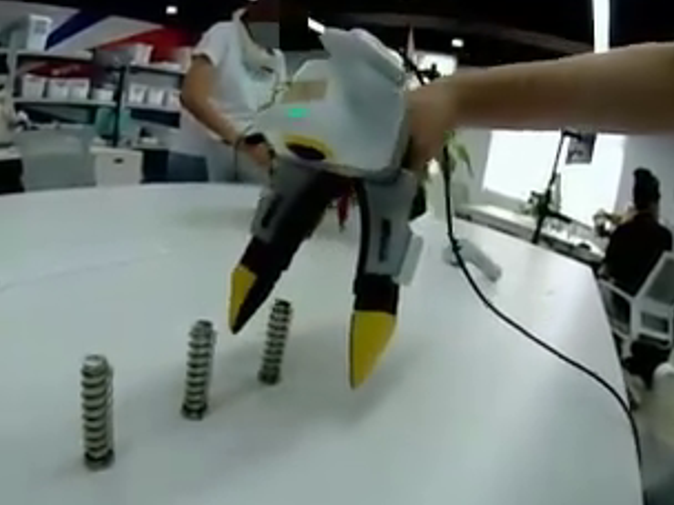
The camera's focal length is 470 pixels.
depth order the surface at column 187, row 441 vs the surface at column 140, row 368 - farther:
surface at column 140, row 368
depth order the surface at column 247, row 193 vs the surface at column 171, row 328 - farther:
surface at column 247, row 193
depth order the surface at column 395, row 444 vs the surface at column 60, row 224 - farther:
surface at column 60, row 224
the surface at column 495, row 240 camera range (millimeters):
1533
